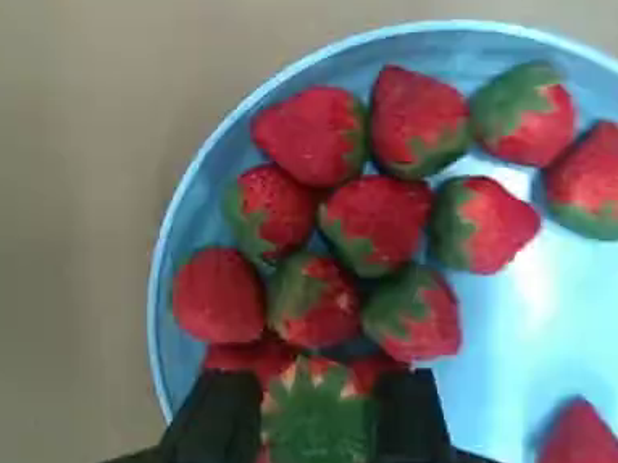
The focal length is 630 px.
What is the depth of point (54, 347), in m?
0.242
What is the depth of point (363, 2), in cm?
21.4
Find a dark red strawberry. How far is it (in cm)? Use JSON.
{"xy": [312, 134], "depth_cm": 18.9}
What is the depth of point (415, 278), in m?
0.195
